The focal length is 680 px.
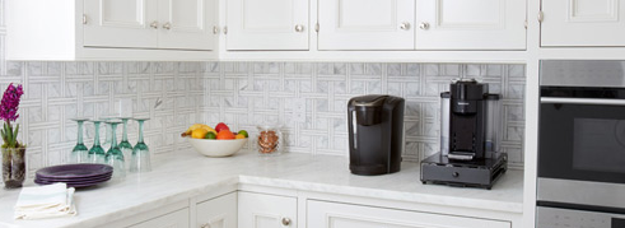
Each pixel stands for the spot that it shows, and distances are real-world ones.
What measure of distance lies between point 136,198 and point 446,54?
3.91ft

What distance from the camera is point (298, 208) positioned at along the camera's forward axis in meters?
2.55

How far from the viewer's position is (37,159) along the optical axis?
2.52 meters

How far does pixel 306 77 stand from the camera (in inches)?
126

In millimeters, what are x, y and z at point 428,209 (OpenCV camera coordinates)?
(397, 327, 2336)

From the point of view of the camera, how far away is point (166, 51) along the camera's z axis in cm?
265

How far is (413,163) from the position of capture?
2.96 m

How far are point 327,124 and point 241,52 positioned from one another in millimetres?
551

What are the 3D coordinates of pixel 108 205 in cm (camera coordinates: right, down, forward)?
(-63, 28, 210)

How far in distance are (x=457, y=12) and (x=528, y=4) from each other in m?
0.28

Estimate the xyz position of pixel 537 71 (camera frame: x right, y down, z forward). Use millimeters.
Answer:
(712, -133, 2161)

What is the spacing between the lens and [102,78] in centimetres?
282

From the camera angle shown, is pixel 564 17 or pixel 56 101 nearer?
pixel 564 17

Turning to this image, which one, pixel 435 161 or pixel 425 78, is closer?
pixel 435 161

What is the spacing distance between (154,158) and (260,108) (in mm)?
578

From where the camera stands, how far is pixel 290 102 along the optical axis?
3.26 meters

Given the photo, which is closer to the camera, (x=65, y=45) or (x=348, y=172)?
(x=65, y=45)

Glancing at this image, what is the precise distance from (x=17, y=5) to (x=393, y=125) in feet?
4.75

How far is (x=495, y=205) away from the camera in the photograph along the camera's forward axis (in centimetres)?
222

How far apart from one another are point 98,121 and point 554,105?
1.62 m

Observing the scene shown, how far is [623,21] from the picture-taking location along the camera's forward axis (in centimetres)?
207
